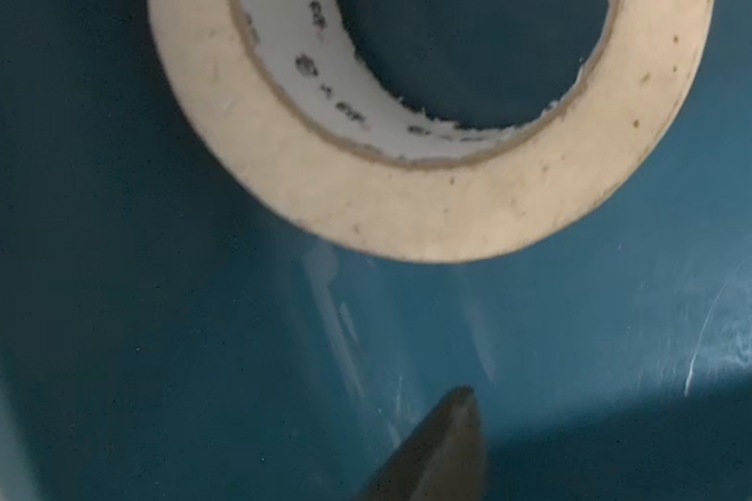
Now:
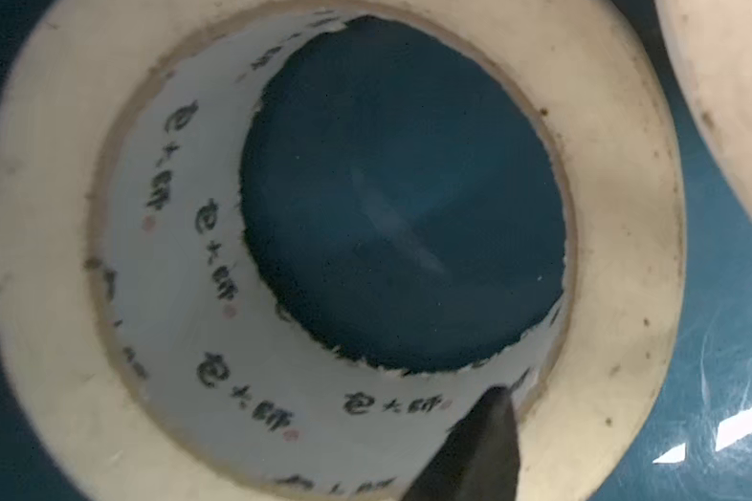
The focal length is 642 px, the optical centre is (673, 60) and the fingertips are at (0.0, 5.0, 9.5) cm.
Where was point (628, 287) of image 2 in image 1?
[663, 6]
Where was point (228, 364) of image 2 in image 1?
[317, 68]
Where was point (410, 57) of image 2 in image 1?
out of view
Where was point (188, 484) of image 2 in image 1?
[282, 135]
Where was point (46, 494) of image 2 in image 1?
[165, 142]
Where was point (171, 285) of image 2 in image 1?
out of view
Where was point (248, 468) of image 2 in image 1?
[331, 130]
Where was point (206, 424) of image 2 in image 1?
[300, 93]
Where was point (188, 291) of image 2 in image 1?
[291, 4]
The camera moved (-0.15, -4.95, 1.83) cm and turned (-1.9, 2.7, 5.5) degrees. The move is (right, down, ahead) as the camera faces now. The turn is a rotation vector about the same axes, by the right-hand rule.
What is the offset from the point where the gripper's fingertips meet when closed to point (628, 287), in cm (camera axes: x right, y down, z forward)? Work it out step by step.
In image 1: (663, 6)
Lens distortion: small
Without the rotation = (663, 6) rotated by (1.9, -2.7, -5.5) degrees = (626, -13)
Parallax in y = -13 - 287 = -300 px
Pixels from centre = -13 - 60 = -73 px
Depth = (focal length · move down - pixels from centre · move ahead) / parallax = (642 · (-4.95) - (-73) · 1.83) / (-300) = (-3177.9 - (-133.59)) / (-300) = -3044.31 / (-300) = 10.1 cm
Right of the camera ≈ -0.7 cm
Down from the camera ≈ 3.4 cm
From the fingertips = (right, down, depth) - fingertips = (-0.7, 3.4, 10.1) - (0.0, 5.0, 9.5) = (-0.7, -1.6, 0.6) cm
Between the fingers? maybe
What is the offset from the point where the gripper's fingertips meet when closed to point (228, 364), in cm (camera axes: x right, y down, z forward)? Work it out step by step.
In image 1: (317, 68)
Lens distortion: small
Without the rotation = (317, 68) rotated by (1.9, -2.7, -5.5) degrees = (278, 83)
Parallax in y = 83 - 364 = -281 px
Pixels from centre = 83 - 60 = 23 px
Depth = (focal length · move down - pixels from centre · move ahead) / parallax = (642 · (-4.95) - 23 · 1.83) / (-281) = (-3177.9 - 42.09) / (-281) = -3219.99 / (-281) = 11.5 cm
Right of the camera ≈ -8.0 cm
Down from the camera ≈ 5.1 cm
From the fingertips = (right, down, depth) - fingertips = (-8.0, 5.1, 11.5) - (0.0, 5.0, 9.5) = (-8.0, 0.1, 2.0) cm
Between the fingers? no
